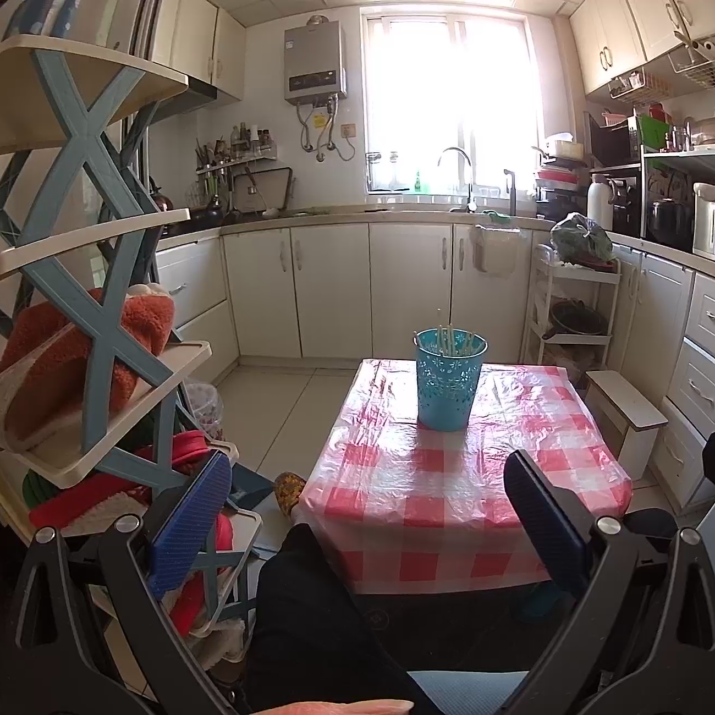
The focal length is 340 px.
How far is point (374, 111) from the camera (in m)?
1.682
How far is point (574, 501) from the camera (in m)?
0.078
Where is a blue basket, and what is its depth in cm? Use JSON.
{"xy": [445, 380], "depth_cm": 55.8}
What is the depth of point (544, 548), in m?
0.077
